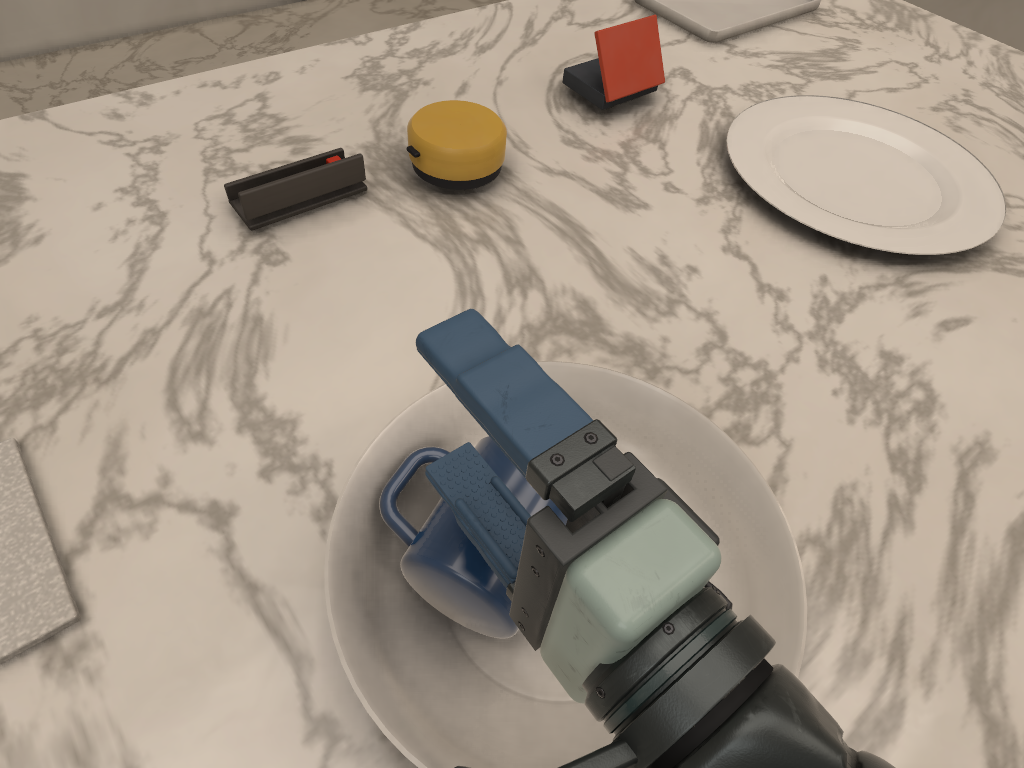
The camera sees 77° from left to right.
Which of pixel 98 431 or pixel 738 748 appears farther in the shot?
pixel 98 431

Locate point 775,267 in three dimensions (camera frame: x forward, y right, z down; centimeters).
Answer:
(65.9, 27.1, -12.0)

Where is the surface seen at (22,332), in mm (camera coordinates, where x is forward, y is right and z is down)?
(536, -409, -43)

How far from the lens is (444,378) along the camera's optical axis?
9.66 inches

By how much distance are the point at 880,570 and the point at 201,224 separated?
26.21 inches

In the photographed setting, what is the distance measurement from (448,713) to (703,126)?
74.7 cm

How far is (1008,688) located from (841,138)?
659 mm

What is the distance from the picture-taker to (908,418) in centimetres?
54.7

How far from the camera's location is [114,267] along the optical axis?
23.24 inches

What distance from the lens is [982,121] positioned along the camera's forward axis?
2.903 ft

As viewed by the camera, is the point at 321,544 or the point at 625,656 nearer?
the point at 625,656

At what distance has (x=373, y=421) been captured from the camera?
1.660 feet

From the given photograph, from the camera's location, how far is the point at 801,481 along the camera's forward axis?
0.500m

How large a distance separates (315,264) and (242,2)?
2.596 metres

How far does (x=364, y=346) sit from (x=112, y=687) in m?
0.295

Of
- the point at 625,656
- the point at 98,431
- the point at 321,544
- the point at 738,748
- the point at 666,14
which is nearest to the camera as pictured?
the point at 738,748

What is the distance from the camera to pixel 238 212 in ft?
2.094

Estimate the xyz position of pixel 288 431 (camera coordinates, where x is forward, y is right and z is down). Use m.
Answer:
(0.495, -0.172, 0.037)

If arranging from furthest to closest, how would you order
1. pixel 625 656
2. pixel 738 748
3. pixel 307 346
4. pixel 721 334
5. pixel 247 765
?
pixel 721 334 > pixel 307 346 > pixel 247 765 > pixel 625 656 > pixel 738 748

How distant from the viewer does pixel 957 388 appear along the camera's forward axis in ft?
1.879

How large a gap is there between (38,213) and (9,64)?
2276 mm

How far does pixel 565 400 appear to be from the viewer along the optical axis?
230 mm

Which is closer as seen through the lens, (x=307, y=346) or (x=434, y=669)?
(x=434, y=669)
